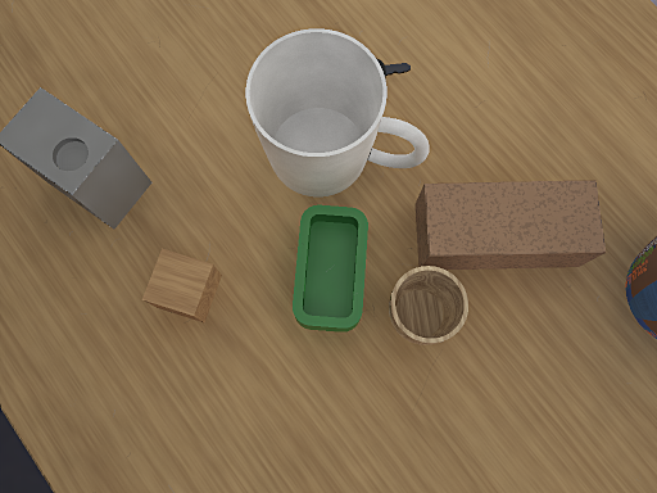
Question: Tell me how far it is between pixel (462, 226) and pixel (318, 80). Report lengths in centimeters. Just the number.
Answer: 15

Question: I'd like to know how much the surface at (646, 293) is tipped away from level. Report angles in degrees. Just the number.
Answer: 82

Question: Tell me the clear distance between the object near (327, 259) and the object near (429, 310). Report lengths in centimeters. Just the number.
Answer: 2

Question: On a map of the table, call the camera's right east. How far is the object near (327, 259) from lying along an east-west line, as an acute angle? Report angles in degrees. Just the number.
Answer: 85

